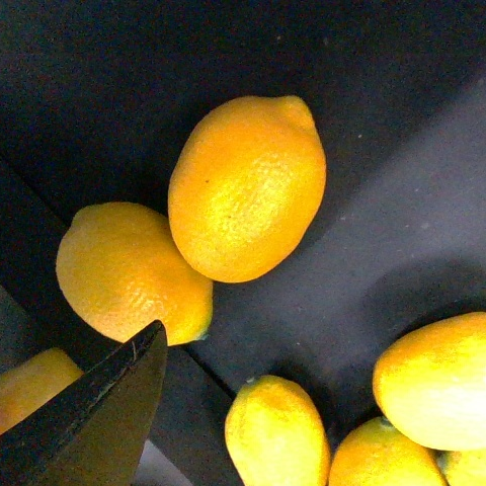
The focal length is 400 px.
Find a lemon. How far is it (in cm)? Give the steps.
Location: (276, 444)
Opposite edges: (225, 430), (323, 430)
Size in the image = 323 - 225 = 98 px
Real size ~ 5.4 cm
Depth = focal length * real size / size in the image = 400 * 5.4 / 98 = 22.0 cm
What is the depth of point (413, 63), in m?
0.177
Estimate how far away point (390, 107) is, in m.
0.185
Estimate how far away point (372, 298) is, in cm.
21.2
